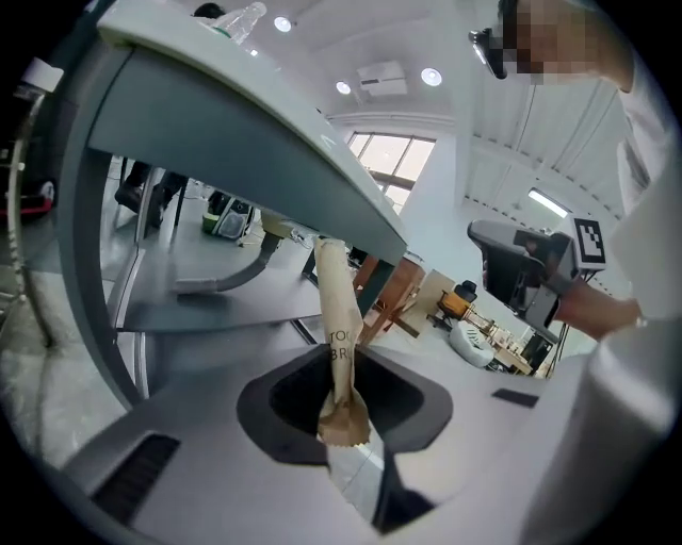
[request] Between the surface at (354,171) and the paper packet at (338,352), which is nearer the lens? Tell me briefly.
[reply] The paper packet at (338,352) is in front.
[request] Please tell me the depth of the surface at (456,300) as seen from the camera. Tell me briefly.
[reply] 3.0 m, roughly.
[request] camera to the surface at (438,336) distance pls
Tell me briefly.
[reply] It's roughly 2.4 m from the lens.
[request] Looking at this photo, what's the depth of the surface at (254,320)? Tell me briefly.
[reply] The depth is 0.3 m.
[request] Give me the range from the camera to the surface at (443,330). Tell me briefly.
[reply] Close to 2.9 m.
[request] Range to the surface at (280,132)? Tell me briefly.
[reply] Estimated at 0.1 m.
